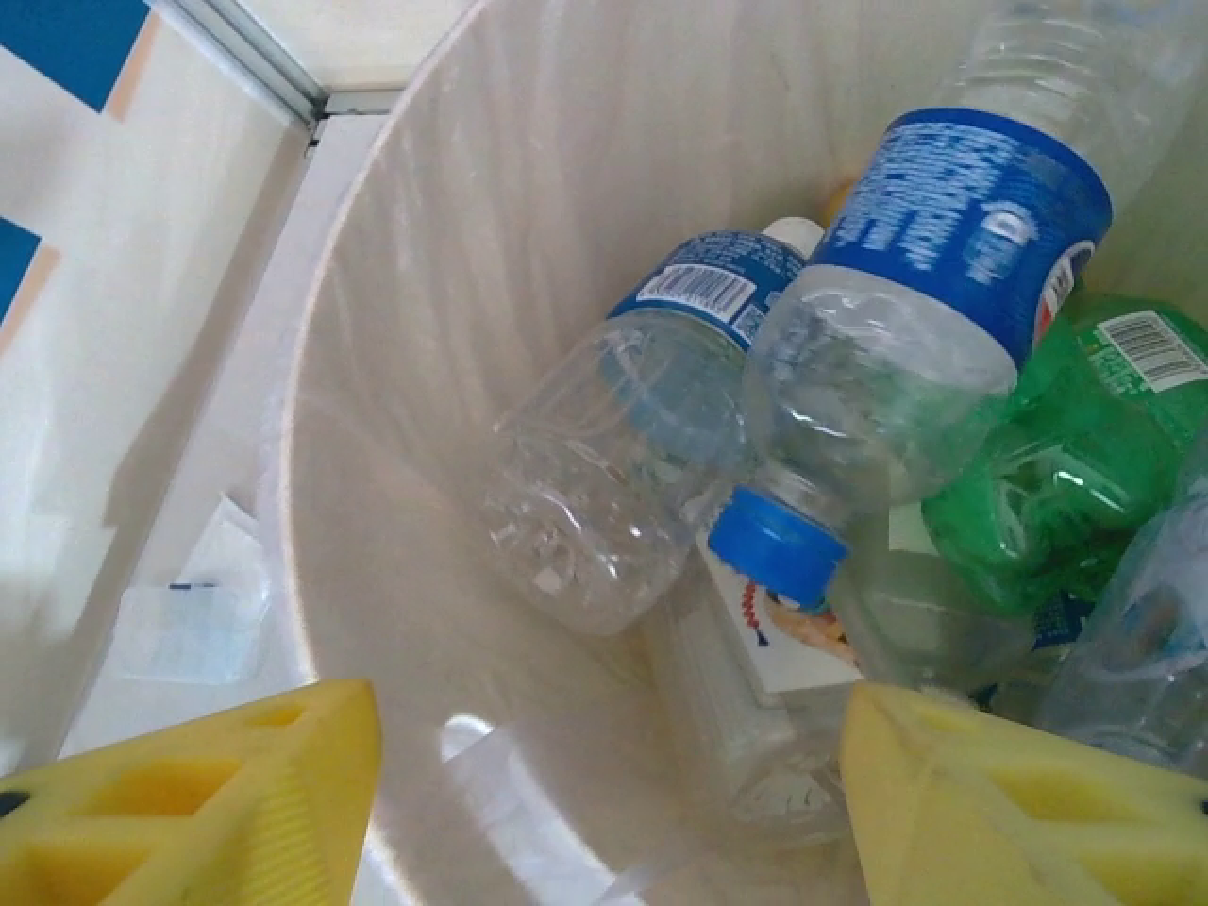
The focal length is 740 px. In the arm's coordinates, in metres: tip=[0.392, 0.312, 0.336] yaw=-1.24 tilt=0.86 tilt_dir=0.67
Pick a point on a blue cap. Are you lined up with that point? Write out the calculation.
Blue cap: at (803, 570)
Going straight down, the gripper lands at: (753, 715)
Offset right in the picture ≈ 0.017 m
Offset up in the picture ≈ 0.030 m
Picture right, in the arm's axes = (cos(yaw), sin(yaw)) = (cos(-1.24), sin(-1.24)) = (0.325, -0.946)
Picture up, in the arm's axes = (-sin(yaw), cos(yaw)) = (0.946, 0.325)
Move = offset right × picture right + offset up × picture up = 0.017 × (0.325, -0.946) + 0.030 × (0.946, 0.325) = (0.034, -0.006) m
New position = tip + move = (0.392, 0.312) + (0.034, -0.006) = (0.426, 0.306) m
Distance to move = √(0.034² + (-0.006)²) = 0.035 m
Lined up (within 0.02 m)? 0.035 ≥ 0.02, so no
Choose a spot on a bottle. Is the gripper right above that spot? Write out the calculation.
Bottle: at (606, 470)
Going straight down, the gripper lands at: (753, 715)
Offset right in the picture ≈ -0.029 m
Offset up in the picture ≈ 0.058 m
Picture right, in the arm's axes = (cos(yaw), sin(yaw)) = (cos(-1.24), sin(-1.24)) = (0.325, -0.946)
Picture up, in the arm's axes = (-sin(yaw), cos(yaw)) = (0.946, 0.325)
Move = offset right × picture right + offset up × picture up = -0.029 × (0.325, -0.946) + 0.058 × (0.946, 0.325) = (0.045, 0.046) m
New position = tip + move = (0.392, 0.312) + (0.045, 0.046) = (0.437, 0.358) m
Distance to move = √(0.045² + 0.046²) = 0.064 m
Lined up (within 0.02 m)? 0.064 ≥ 0.02, so no
